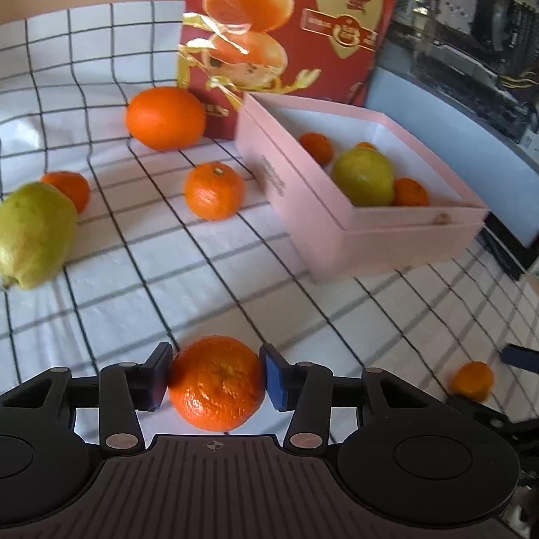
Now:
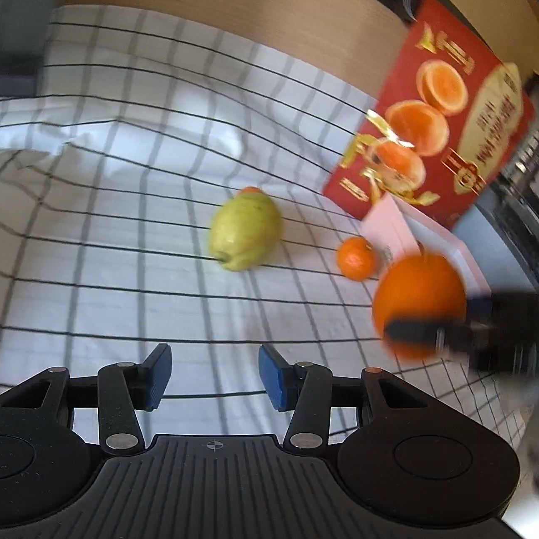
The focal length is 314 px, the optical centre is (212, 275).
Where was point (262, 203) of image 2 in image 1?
[21, 197]
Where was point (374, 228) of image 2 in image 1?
[247, 142]
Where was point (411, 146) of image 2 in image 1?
[250, 26]
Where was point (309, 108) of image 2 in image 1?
[117, 49]
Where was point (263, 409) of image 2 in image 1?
hidden
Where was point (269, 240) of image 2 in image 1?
[41, 237]
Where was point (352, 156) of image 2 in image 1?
[187, 73]
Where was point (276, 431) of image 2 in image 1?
hidden
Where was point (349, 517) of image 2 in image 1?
on the gripper
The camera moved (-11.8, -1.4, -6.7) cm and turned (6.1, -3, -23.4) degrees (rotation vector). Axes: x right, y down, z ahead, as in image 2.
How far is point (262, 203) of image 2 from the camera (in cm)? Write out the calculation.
Match in image 1: (21, 197)
Lens distortion: too large to triangulate
Depth ≈ 23.6 cm
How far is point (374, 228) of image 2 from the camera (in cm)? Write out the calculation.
Match in image 1: (247, 142)
Lens distortion: too large to triangulate
Depth ≈ 36.7 cm
